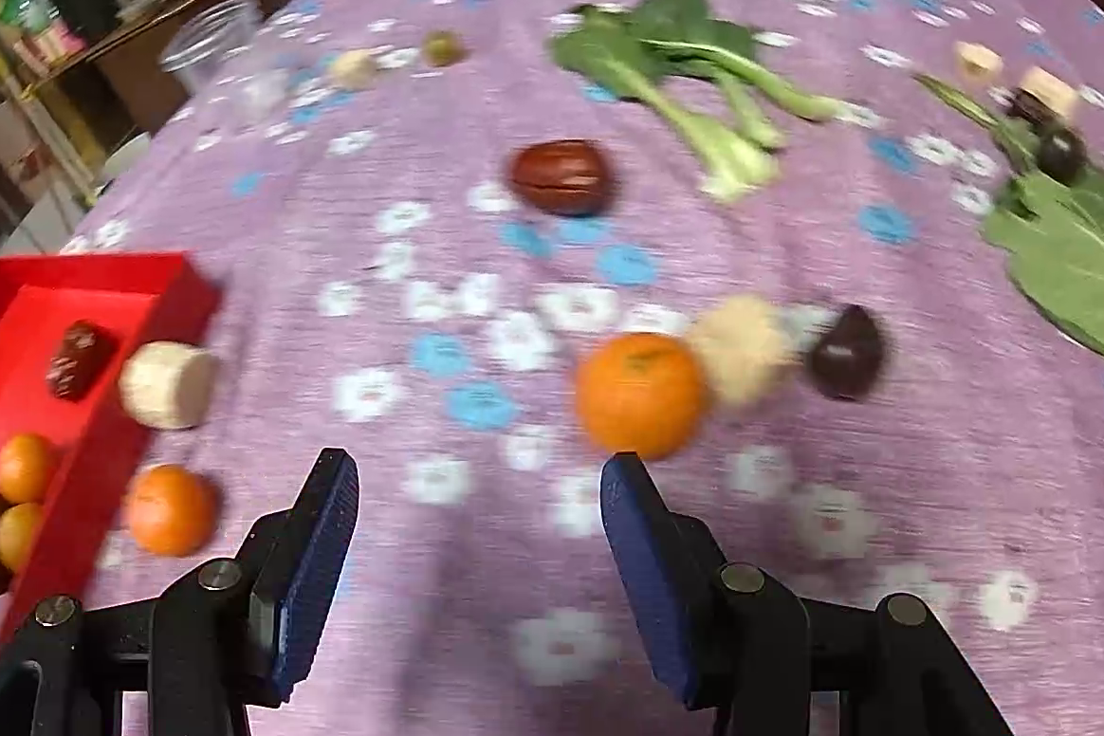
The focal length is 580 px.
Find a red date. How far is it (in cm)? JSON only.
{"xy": [561, 176], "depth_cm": 22.0}
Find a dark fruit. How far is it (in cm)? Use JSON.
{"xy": [846, 351], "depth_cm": 14.4}
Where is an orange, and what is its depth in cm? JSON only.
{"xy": [638, 392], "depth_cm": 14.8}
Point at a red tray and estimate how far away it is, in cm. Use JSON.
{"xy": [9, 282], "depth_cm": 33.3}
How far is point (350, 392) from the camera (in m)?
0.210
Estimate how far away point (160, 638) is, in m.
0.060
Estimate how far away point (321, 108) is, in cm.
37.7
